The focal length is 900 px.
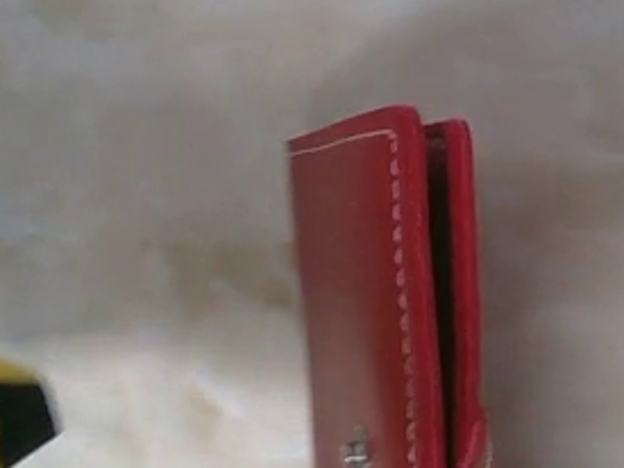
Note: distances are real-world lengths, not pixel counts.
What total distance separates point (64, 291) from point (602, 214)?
5.88 inches

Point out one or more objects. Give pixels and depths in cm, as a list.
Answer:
- card holder [368,301]: 13.6 cm

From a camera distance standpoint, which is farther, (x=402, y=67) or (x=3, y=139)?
(x=3, y=139)

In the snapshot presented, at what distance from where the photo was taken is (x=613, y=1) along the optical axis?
0.152m

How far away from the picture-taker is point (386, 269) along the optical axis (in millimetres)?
127

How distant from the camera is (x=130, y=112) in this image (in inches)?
9.00

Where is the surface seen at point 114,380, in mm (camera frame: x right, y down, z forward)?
(-49, 37, 239)

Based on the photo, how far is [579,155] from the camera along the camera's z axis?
159 mm

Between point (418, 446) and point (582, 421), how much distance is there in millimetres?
59

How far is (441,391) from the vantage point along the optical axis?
0.386 feet

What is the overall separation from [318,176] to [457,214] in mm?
55

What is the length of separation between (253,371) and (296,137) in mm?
55

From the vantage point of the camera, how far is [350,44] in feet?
0.614

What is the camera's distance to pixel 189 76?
216 mm

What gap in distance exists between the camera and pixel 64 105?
243 millimetres

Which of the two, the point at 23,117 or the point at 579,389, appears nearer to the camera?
the point at 579,389

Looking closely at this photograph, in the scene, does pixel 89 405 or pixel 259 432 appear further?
pixel 89 405

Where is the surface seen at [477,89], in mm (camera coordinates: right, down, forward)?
(32, -28, 170)
